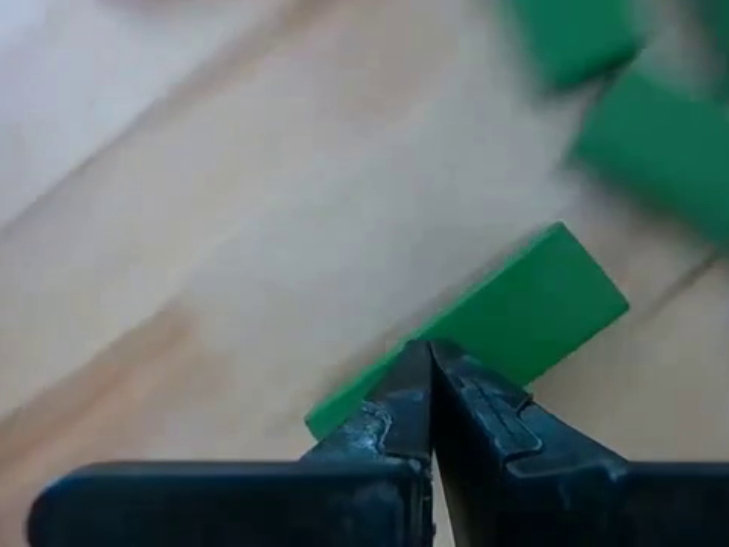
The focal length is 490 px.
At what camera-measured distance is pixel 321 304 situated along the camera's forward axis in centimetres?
12.6

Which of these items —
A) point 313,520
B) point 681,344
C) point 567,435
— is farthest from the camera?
point 681,344

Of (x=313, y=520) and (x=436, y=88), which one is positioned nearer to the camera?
(x=313, y=520)

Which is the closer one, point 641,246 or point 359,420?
point 359,420

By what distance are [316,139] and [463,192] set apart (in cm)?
3.9

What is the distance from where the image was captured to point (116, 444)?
138 millimetres

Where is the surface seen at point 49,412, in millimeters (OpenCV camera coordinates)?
(-88, 39, 141)

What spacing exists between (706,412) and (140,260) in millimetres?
147

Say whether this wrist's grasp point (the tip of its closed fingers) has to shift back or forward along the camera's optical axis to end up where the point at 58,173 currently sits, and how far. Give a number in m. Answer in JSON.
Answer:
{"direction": "forward", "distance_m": 0.030}

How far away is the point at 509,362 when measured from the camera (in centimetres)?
10.7

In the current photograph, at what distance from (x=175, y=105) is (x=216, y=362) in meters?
0.068

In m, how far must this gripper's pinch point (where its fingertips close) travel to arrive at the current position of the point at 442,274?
0.023

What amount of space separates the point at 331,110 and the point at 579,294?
7.4cm

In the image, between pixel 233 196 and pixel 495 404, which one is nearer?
pixel 495 404

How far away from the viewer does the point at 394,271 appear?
0.122 m

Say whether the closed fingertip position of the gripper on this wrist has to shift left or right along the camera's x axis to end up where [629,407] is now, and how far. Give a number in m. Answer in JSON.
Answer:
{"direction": "right", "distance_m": 0.047}

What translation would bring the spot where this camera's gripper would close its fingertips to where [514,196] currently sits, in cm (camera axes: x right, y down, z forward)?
(2.0, -3.8, 0.8)

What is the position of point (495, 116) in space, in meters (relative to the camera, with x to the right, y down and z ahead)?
(0.032, -0.038, 0.117)

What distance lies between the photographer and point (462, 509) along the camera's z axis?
0.260 ft

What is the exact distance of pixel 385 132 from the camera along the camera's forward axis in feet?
0.400

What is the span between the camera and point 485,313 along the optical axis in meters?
0.108

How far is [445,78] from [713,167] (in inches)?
2.53

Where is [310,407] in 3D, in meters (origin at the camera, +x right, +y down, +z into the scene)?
(-0.014, 0.035, 0.127)

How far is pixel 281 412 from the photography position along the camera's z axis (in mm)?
129

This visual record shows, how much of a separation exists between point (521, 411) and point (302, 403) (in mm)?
71

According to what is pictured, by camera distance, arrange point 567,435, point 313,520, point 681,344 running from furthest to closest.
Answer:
1. point 681,344
2. point 567,435
3. point 313,520

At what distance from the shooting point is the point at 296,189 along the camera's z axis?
0.126 metres
